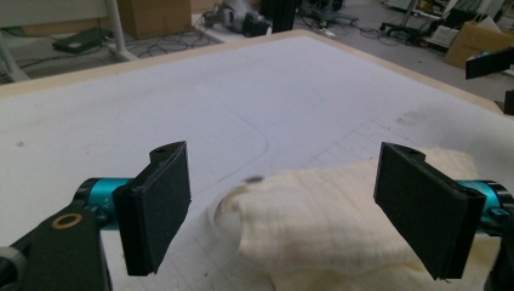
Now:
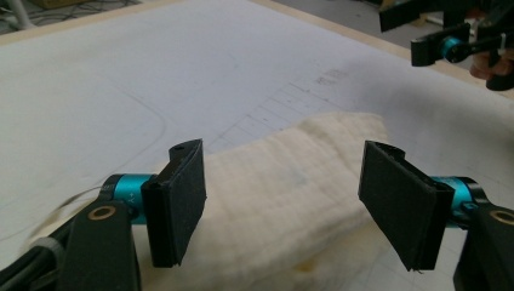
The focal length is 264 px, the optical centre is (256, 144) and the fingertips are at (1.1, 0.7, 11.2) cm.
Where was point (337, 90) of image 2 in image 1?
[416, 131]
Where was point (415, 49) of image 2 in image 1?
[508, 98]
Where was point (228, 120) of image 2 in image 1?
[320, 145]
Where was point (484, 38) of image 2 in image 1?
out of view
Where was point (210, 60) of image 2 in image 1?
[299, 92]
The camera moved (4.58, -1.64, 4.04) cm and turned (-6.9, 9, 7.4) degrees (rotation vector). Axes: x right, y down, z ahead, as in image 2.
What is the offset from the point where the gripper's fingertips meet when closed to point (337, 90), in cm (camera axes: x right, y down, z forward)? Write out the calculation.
Match in image 1: (416, 131)
Lens distortion: small, but the point shifts too little to triangulate reliably
Depth by eye ≈ 30.0 cm
Right of the camera = (x - centre x) * depth / focal length = (337 - 256) * 30.0 / 264 = 9.2 cm
Down from the camera = (y - centre y) * depth / focal length = (90 - 144) * 30.0 / 264 = -6.1 cm
From the fingertips = (right, down, depth) - fingertips = (9.2, -6.1, 30.0) - (1.1, 0.7, 11.2) = (8.1, -6.8, 18.8) cm
Between the fingers? no
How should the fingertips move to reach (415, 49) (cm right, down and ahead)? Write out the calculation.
Match in image 1: (508, 98)
Lens distortion: small
With the camera's turn undone = (508, 98) rotated by (6.9, -9, -7.4) degrees = (436, 45)
Shift in x = 436 - 415 = 21 px
Pixels from centre = 436 - 256 = 180 px
Depth = (focal length * move right - pixels from centre * move ahead) / shift = (264 * 4.58 - 180 * 4.04) / 21 = (1209.12 - 727.2) / 21 = 481.92 / 21 = 22.9 cm
Right of the camera ≈ 13.9 cm
Down from the camera ≈ -8.4 cm
From the fingertips = (right, down, depth) - fingertips = (13.9, -8.4, 22.9) - (1.1, 0.7, 11.2) = (12.8, -9.1, 11.7) cm
Between the fingers? no
